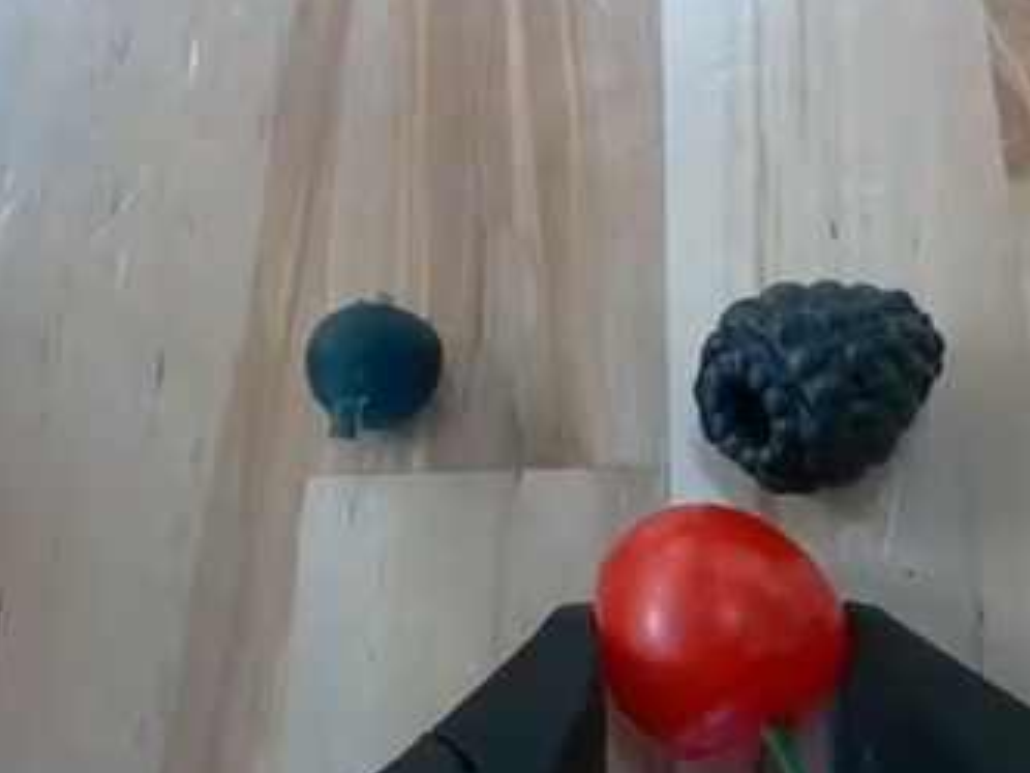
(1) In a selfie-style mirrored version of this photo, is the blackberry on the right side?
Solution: no
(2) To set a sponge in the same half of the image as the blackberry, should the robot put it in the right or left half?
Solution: right
